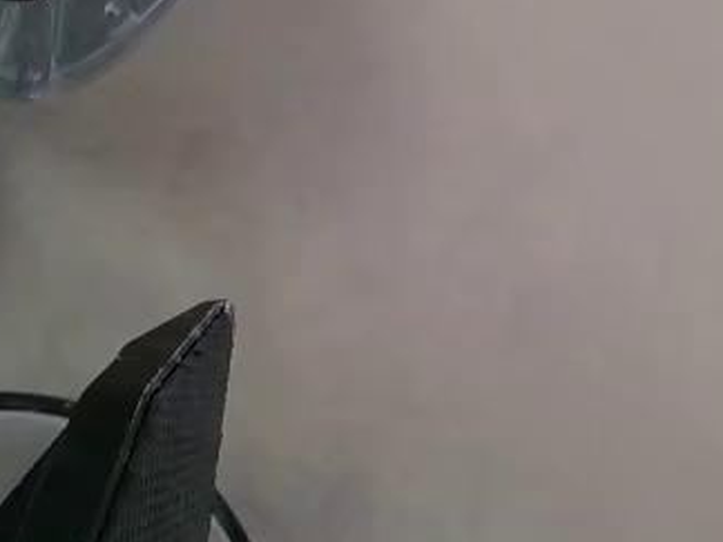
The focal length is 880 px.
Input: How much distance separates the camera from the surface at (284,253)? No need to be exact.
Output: 18 centimeters
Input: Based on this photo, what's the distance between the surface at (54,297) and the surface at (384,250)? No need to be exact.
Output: 7 centimeters
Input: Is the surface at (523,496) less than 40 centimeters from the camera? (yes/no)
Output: Yes
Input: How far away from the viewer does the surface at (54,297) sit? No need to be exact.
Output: 17 centimeters
